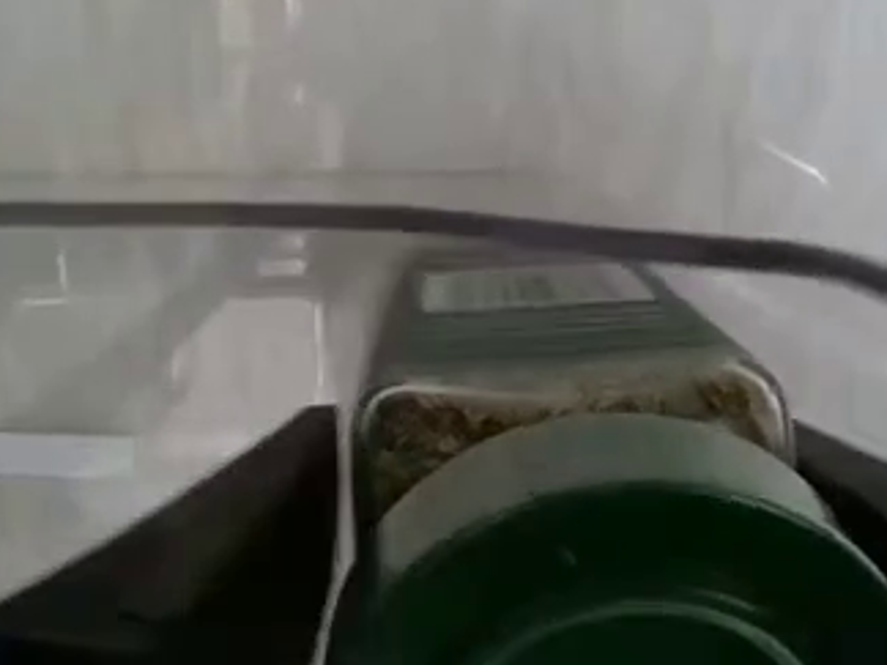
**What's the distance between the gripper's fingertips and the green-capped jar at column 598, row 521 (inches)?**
1.7

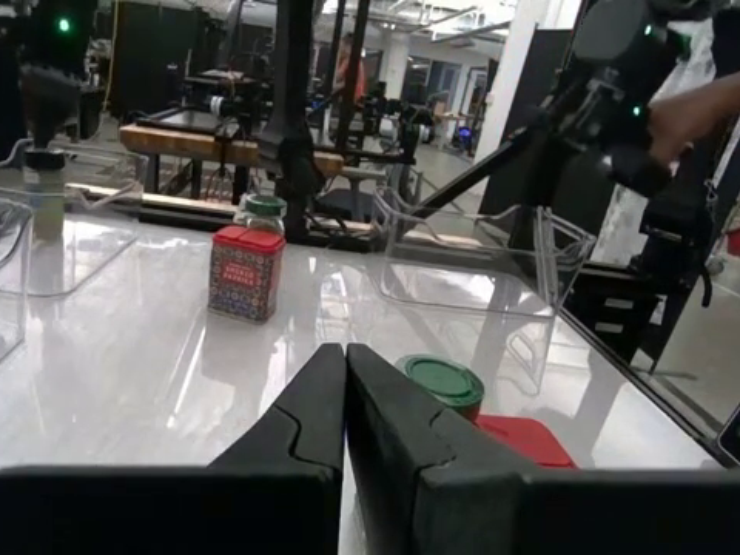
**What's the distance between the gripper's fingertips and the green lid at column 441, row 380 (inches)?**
5.7

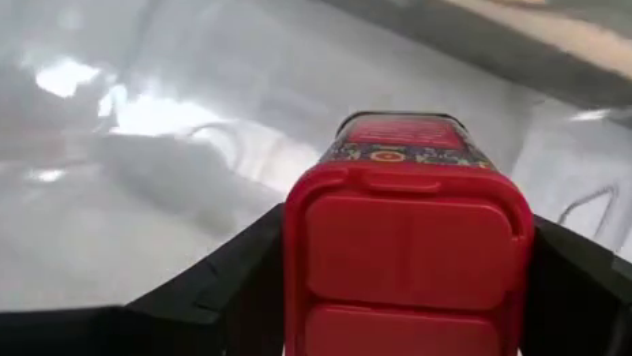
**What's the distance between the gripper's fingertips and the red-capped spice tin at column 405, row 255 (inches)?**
1.2

